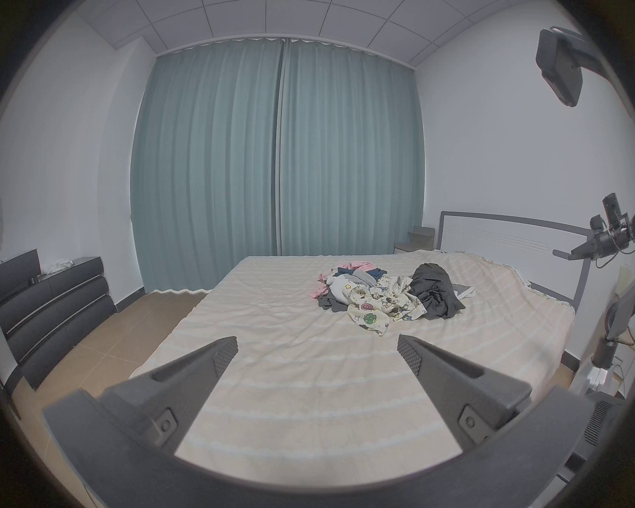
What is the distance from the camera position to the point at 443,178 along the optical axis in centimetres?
151.0

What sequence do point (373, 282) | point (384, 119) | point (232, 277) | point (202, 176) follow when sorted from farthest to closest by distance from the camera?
point (384, 119) → point (202, 176) → point (232, 277) → point (373, 282)

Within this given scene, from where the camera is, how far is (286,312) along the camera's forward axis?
62.5 cm

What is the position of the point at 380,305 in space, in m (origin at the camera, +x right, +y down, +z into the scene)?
(0.227, 0.185, 0.575)

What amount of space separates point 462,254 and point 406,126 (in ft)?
5.207

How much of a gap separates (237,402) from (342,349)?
0.296 meters

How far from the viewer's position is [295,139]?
1.427m

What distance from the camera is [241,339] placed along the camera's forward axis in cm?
46.2

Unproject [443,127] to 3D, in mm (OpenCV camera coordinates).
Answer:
(1391, -1396, 1336)

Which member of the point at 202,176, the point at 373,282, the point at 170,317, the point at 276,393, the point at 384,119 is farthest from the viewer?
the point at 384,119

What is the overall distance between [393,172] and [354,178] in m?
0.504

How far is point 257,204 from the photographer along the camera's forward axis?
1516mm

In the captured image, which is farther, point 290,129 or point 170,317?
point 290,129

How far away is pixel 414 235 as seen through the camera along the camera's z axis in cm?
189.5

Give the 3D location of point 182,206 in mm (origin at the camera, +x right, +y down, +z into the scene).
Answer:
(-1308, -465, 1373)

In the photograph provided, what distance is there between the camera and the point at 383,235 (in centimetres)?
186.5

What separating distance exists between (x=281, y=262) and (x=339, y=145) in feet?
4.174

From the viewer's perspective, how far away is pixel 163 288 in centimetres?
150.6

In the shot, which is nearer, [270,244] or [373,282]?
[373,282]

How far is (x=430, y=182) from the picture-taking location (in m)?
1.716

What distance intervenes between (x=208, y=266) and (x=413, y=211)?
7.892ft

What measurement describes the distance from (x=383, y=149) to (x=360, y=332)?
1.874 metres

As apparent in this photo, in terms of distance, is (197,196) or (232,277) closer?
(232,277)
